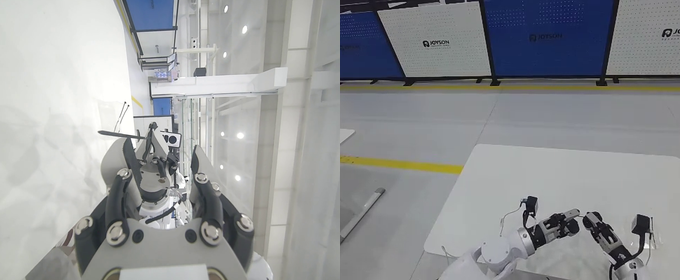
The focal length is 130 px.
**I need the actual distance from the strap at (122, 111) to the white table at (44, 74), not the on-screen one. [cm] A rough figure will do. Leave out the unit.**
28

**Which lies at a shorter distance from the camera: the strap at (122, 111) or the white table at (44, 74)?**
white table

**Is the point at (81, 125) farther from the camera than the point at (148, 50), or is it the other way around?**
point at (148, 50)

**What is the distance between the camera and the point at (52, 26), in cm? A rough figure will do. Leave out the unit.**
18

